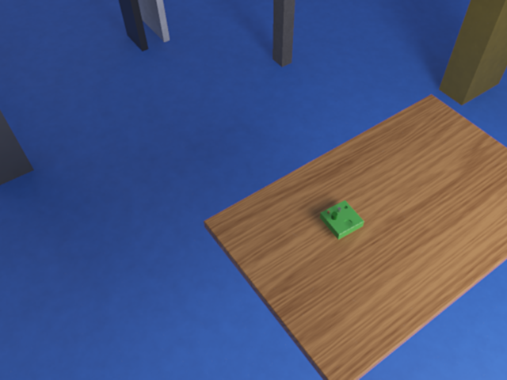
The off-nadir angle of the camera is 39°.
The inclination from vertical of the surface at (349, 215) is 89°.
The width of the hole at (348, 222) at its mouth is 2 centimeters.
